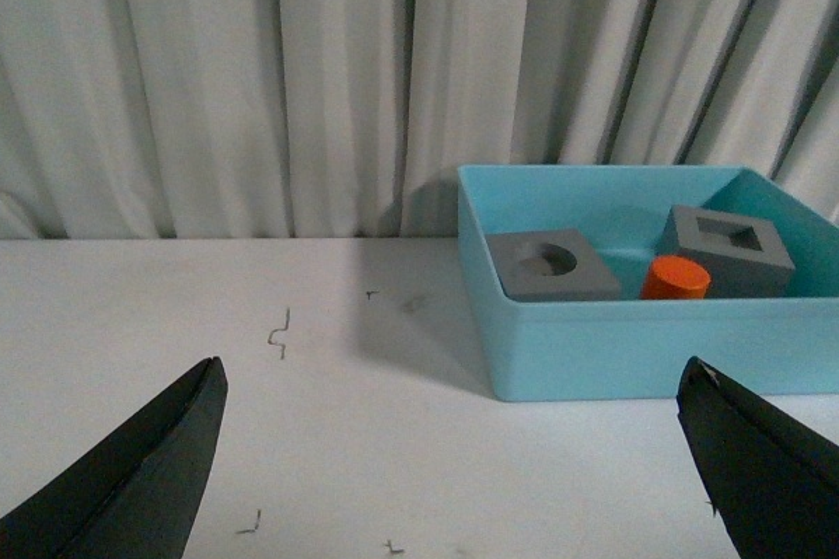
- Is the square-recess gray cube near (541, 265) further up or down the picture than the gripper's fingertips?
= up
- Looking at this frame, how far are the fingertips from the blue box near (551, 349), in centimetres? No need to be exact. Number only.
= 32
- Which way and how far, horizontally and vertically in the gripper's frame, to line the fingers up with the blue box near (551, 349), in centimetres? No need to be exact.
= 11 to the right; 20 down
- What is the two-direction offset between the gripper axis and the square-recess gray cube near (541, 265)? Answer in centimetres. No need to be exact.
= 12 to the right; 18 down
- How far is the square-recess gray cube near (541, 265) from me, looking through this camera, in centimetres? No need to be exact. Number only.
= 48
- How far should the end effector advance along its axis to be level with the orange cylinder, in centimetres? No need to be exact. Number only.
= 29
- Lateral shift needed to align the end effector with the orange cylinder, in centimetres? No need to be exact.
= 22 to the right
